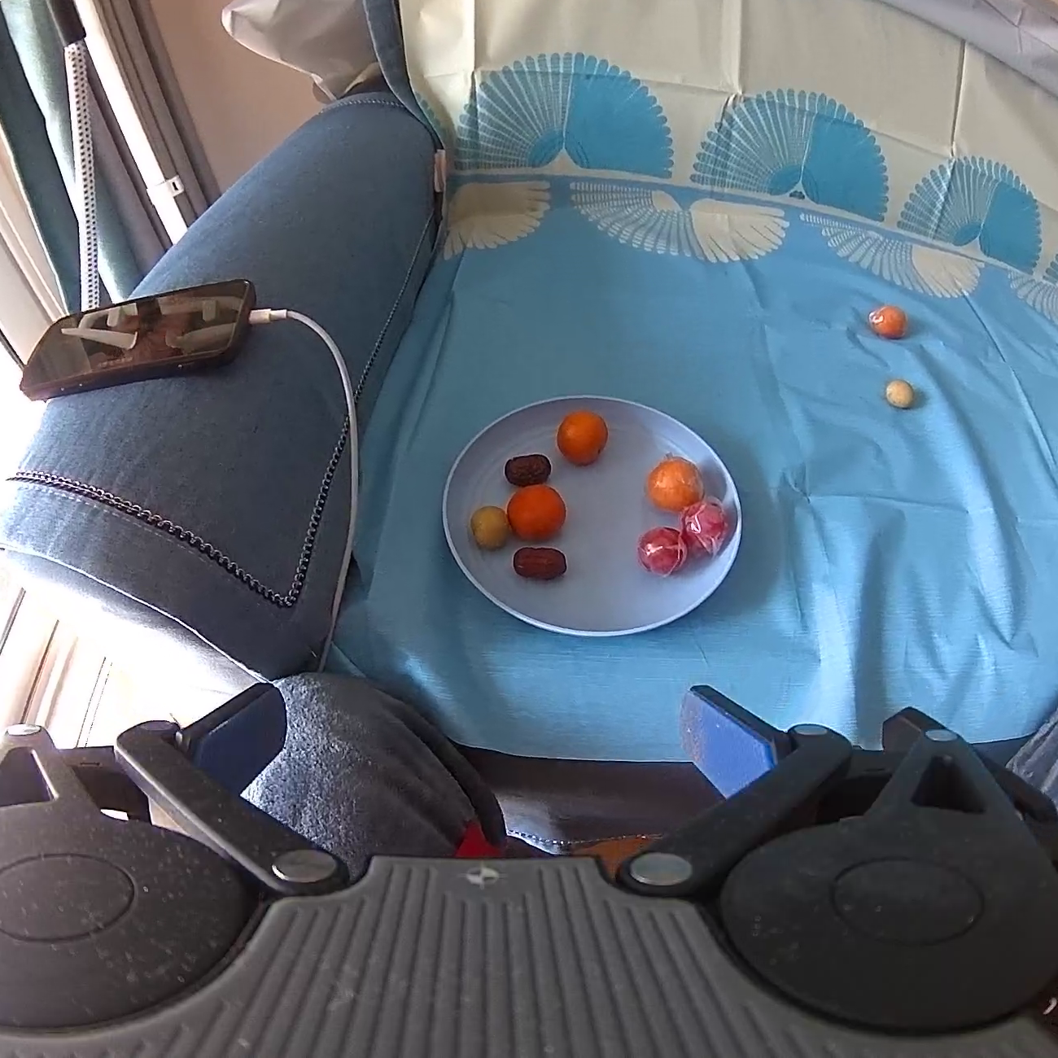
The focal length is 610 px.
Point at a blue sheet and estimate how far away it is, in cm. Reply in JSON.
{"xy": [913, 553], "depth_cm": 37.3}
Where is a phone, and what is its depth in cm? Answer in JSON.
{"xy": [154, 336], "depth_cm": 31.7}
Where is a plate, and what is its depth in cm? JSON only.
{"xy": [606, 592], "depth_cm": 38.0}
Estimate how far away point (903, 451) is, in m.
0.428
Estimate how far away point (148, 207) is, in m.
0.731
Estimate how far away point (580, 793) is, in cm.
33.8
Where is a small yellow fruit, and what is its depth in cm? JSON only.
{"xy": [488, 523], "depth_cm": 39.6}
